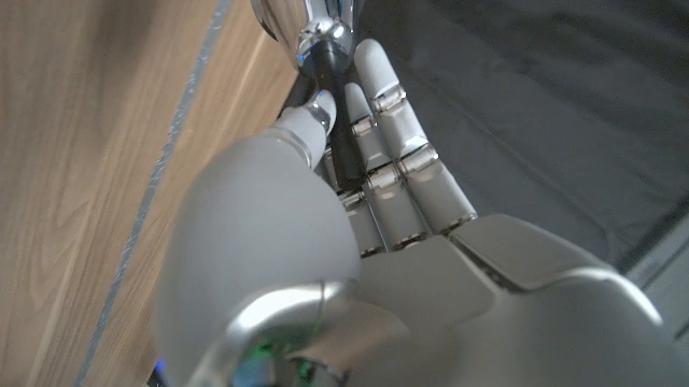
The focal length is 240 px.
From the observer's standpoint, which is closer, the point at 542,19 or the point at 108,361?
the point at 542,19

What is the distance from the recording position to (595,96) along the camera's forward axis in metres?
0.475

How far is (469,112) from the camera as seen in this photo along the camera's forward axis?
523 mm

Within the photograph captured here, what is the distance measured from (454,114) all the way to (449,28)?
16.6 cm

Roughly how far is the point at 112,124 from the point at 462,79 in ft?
1.982

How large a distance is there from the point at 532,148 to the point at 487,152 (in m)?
0.087

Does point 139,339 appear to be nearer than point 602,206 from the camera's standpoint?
No

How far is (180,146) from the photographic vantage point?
0.387 meters

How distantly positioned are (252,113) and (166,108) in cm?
19.6

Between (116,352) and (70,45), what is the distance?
1.993ft

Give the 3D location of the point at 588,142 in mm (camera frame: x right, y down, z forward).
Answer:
(508, -108, 488)

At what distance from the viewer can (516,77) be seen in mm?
497

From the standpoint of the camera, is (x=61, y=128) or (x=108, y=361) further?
(x=108, y=361)

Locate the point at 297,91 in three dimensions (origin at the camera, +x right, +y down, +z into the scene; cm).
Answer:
(-10.3, -24.8, 59.7)

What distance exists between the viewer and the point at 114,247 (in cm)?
37.8

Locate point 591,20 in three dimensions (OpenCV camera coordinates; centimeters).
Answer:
(48.5, -31.6, 46.1)

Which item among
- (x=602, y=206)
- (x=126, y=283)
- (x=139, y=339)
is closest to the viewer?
(x=126, y=283)

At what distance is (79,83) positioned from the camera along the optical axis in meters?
0.234

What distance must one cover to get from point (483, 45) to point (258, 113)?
49.8 cm

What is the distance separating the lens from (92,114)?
0.843 ft

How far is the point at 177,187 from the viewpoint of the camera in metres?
0.429

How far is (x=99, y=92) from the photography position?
0.828ft

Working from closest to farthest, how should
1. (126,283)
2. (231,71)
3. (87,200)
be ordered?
1. (87,200)
2. (231,71)
3. (126,283)
